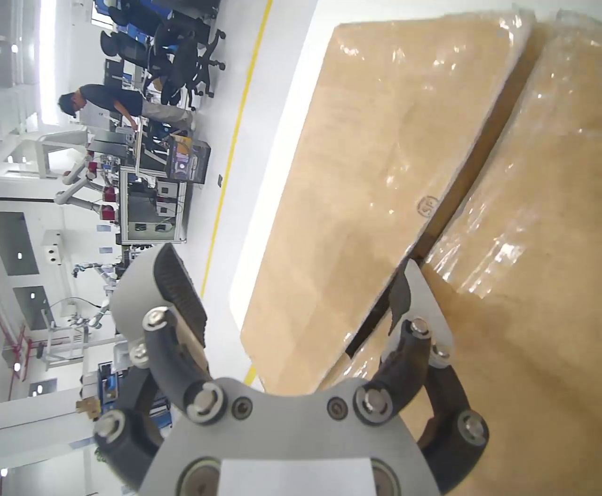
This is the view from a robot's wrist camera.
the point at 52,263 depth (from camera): 178.4 inches
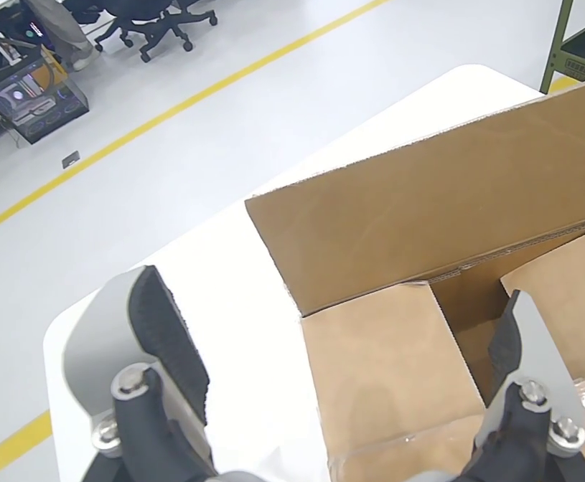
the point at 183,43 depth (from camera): 117.7 inches
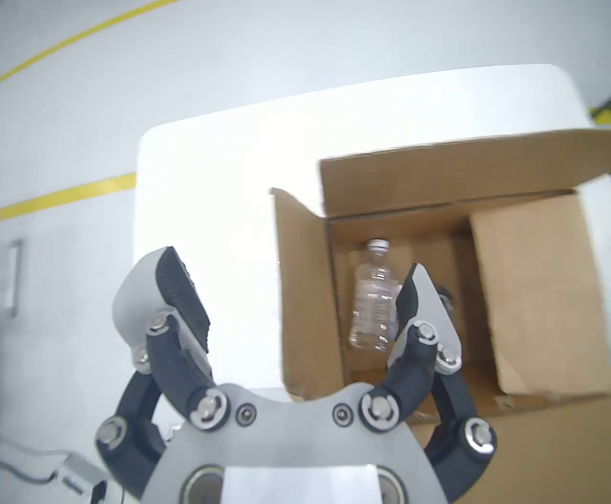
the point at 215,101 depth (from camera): 51.9 inches
